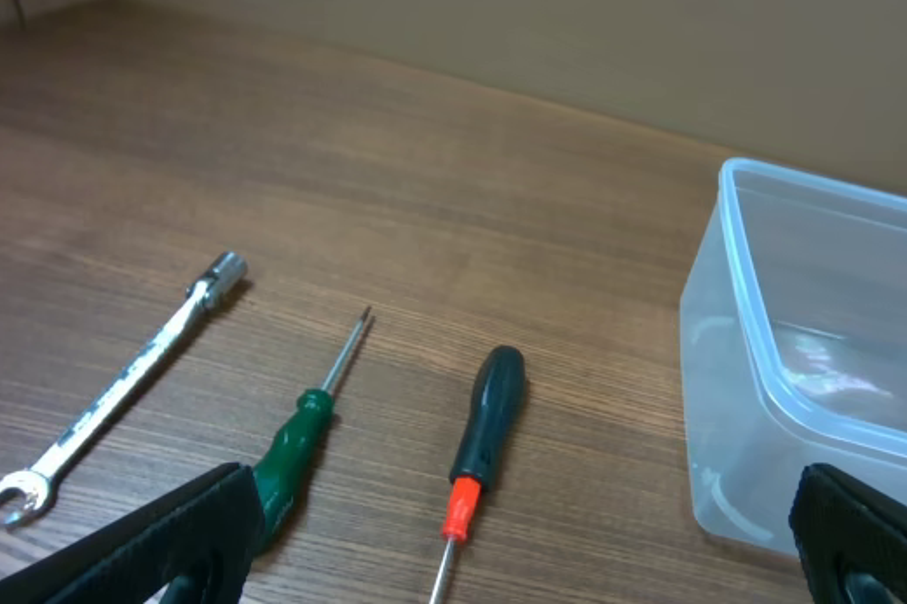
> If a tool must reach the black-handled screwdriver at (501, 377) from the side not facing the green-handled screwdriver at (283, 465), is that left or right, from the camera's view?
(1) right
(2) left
1
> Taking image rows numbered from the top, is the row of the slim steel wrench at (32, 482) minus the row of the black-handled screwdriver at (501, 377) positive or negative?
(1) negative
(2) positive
2
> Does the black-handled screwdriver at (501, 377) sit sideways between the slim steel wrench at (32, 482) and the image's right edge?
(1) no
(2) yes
2
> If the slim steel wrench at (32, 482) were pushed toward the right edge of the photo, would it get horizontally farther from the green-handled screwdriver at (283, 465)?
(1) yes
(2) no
2
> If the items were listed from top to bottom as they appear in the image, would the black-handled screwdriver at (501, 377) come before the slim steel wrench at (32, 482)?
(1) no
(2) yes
2
